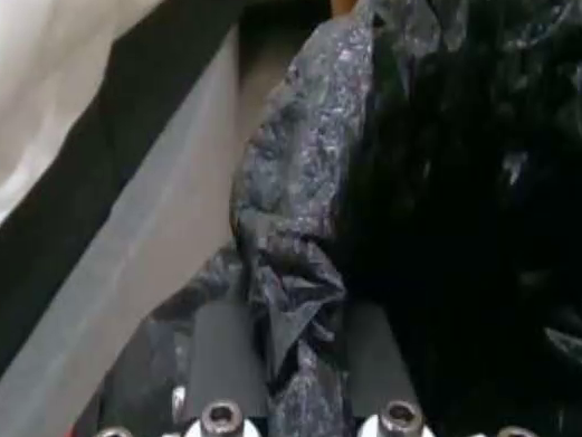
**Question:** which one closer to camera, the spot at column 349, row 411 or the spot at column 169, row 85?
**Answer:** the spot at column 349, row 411

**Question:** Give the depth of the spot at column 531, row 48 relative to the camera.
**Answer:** 16.9 cm

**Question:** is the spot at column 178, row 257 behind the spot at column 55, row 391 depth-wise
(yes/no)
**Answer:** yes

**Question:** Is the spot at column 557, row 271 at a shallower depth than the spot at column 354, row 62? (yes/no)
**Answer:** no

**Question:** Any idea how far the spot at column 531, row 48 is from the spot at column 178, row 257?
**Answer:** 45.8 cm

